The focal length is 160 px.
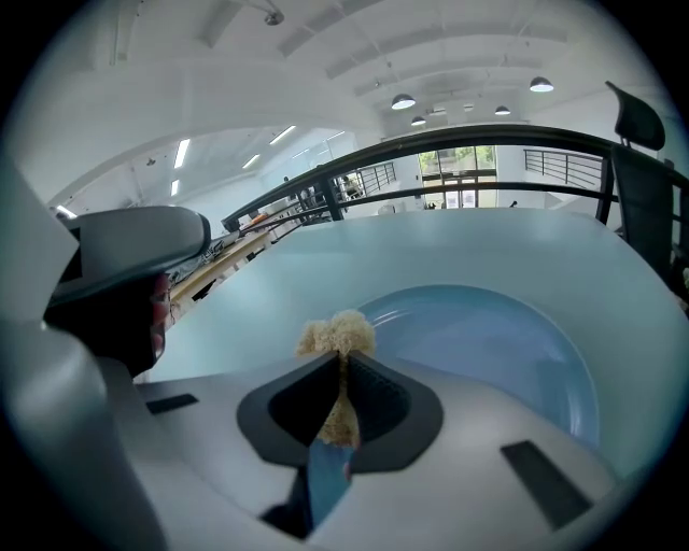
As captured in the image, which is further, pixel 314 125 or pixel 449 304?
pixel 314 125

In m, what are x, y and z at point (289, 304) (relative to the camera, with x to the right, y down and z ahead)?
(-0.103, 0.066, 0.295)

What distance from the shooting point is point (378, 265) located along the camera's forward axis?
314mm

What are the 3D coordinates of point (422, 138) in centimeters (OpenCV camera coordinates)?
(31.1, -51.4, 49.4)

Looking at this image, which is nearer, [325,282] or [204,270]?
[325,282]

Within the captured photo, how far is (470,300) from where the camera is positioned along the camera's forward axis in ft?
0.48

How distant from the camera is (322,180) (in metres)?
0.81

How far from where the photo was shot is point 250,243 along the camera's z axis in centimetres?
104.2

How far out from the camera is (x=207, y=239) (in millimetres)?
69

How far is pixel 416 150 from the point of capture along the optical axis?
53.3 centimetres

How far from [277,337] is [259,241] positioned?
3.484ft

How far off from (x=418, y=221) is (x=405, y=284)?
0.29m

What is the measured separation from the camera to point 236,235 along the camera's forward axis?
4.236 feet

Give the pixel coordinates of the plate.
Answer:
[495, 344]

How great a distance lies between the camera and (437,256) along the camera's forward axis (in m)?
0.28

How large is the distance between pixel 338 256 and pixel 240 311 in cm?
26.5

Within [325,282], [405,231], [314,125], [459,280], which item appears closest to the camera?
[459,280]

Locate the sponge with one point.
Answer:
[337, 334]

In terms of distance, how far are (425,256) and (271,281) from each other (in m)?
0.36
